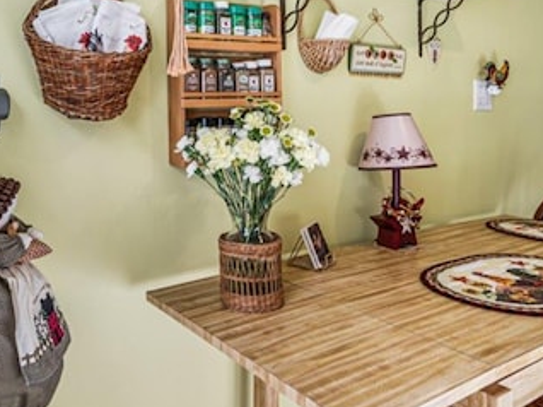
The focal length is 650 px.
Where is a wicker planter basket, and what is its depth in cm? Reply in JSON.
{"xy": [82, 69], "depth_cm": 131.8}
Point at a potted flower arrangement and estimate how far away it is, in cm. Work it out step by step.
Position in the image: (251, 194)
Edges: (248, 310), (255, 100)
Size in the image = sqrt((255 - 248)^2 + (310 - 100)^2) = 210 px
Physical size: about 42.5 cm
Distance = focal length * physical size / size in the image = 650 * 42.5 / 210 = 131.5 cm
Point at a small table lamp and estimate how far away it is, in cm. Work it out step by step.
Position in the image: (395, 158)
Edges: (393, 113), (398, 248)
Size in the image = sqrt((398 - 393)^2 + (248 - 113)^2) = 135 px
Physical size: about 37.3 cm
Distance = focal length * physical size / size in the image = 650 * 37.3 / 135 = 179.6 cm
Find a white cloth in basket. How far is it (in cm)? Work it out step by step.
Position in the image: (93, 24)
Edges: (35, 19), (145, 29)
Size in the image = sqrt((145 - 35)^2 + (29 - 19)^2) = 110 px
Physical size: about 23.3 cm
Distance = focal length * physical size / size in the image = 650 * 23.3 / 110 = 137.7 cm
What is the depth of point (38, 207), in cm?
141.4
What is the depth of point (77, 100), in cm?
135.6
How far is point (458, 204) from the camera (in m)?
2.253
